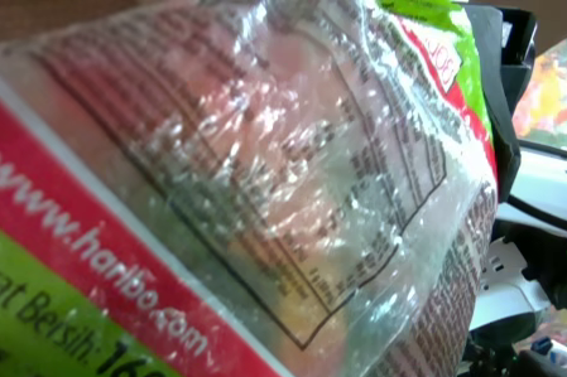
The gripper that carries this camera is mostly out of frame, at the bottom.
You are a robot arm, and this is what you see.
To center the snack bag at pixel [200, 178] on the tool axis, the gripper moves 15 mm to the left and 53 mm up.
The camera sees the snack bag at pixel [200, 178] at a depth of 59 mm.
